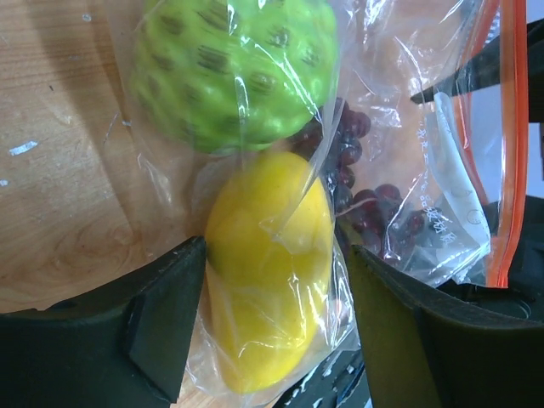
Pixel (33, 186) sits 0.116 m from the camera.
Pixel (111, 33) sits 0.130 m from the camera.
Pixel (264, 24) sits 0.110 m from the camera.
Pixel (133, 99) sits 0.136 m from the camera.
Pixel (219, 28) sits 0.108 m from the camera.
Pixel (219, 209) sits 0.145 m from the camera.
